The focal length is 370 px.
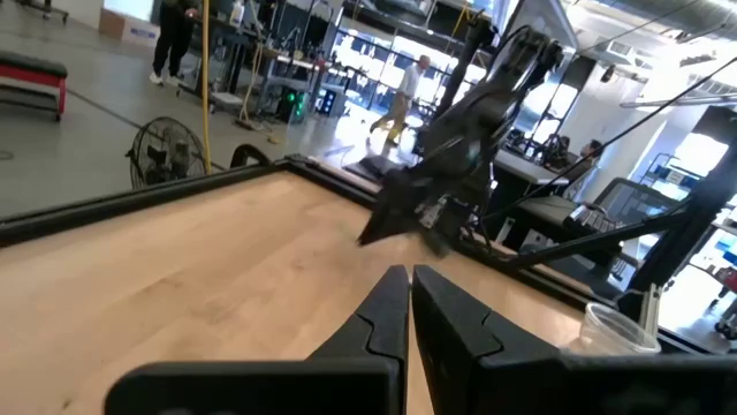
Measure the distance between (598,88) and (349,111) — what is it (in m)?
2.93

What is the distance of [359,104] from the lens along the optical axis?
4.71 metres

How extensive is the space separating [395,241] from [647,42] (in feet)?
14.81

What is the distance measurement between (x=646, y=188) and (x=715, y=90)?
8.766 feet

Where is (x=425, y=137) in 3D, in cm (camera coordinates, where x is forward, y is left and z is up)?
(45.5, -6.6, 9.0)

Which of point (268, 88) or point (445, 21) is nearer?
point (268, 88)

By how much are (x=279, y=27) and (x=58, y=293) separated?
4.51 m

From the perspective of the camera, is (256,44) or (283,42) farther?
(283,42)

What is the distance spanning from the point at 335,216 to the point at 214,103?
369.0 cm

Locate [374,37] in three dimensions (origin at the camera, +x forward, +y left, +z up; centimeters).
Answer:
(458.7, -4.1, 214.3)

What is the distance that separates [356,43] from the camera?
4623 millimetres

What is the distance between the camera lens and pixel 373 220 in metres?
0.54

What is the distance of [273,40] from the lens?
13.641 ft

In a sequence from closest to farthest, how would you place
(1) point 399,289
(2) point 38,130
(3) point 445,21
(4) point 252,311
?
(1) point 399,289
(4) point 252,311
(2) point 38,130
(3) point 445,21

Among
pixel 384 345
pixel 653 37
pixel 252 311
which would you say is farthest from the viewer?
pixel 653 37

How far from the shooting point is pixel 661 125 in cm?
406.6

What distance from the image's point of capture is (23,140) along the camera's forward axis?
2109mm

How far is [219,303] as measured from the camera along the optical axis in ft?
1.19

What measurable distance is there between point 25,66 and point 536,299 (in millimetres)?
3252

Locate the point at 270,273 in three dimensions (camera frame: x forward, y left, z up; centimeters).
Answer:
(44.0, 12.0, -7.4)

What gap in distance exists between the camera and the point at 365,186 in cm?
81.4

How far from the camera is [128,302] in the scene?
32.2 cm

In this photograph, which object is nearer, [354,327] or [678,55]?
[354,327]
